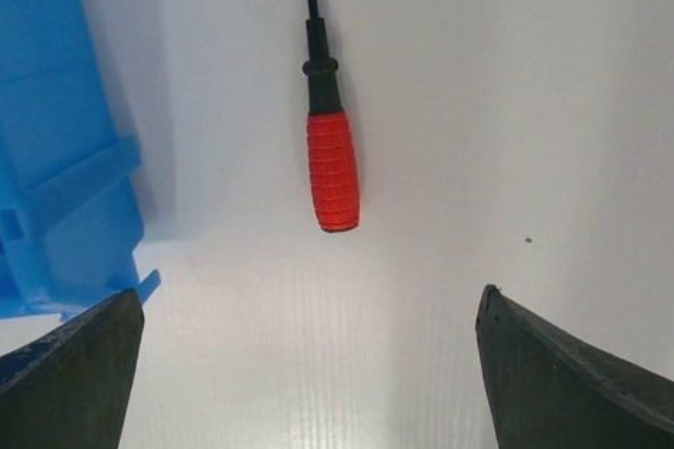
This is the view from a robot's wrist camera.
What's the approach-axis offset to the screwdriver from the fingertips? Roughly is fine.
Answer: 13 centimetres
